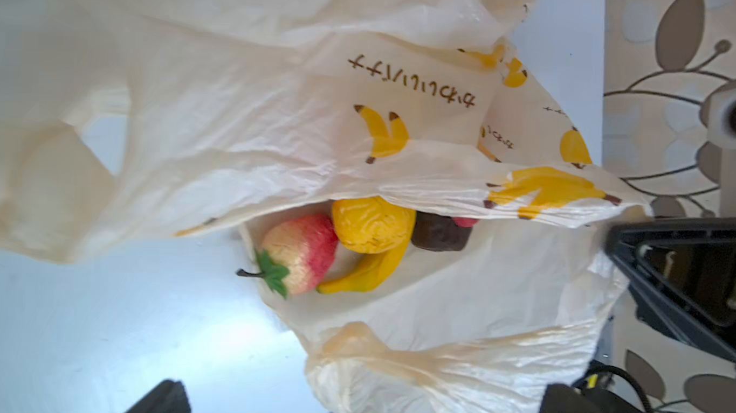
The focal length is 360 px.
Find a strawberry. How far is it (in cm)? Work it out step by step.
Pixel: (297, 257)
Endpoints: (270, 288), (325, 214)
Size in the image = sqrt((325 - 270)^2 + (288 - 214)^2) = 92 px
Actual size ≈ 6.5 cm
Depth = focal length * actual size / size in the image = 360 * 6.5 / 92 = 25.4 cm
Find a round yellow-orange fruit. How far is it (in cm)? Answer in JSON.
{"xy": [371, 223], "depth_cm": 27.3}
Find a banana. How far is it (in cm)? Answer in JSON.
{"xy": [371, 272], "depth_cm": 31.7}
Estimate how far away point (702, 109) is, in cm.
53.4
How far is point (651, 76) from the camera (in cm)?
57.4
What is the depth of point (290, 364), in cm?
30.7
